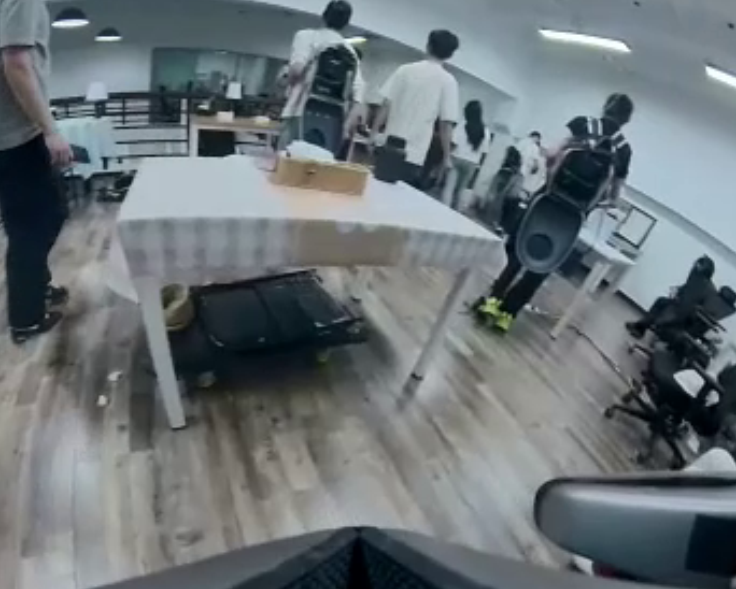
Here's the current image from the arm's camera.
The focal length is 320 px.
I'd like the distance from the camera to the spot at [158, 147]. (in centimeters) 337.9
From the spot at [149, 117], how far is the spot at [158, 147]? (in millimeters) 543
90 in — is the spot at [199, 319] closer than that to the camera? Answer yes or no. yes
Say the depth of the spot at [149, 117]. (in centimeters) 346.5
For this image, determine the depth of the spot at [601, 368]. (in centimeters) 229.6
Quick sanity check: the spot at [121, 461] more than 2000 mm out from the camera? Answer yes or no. no
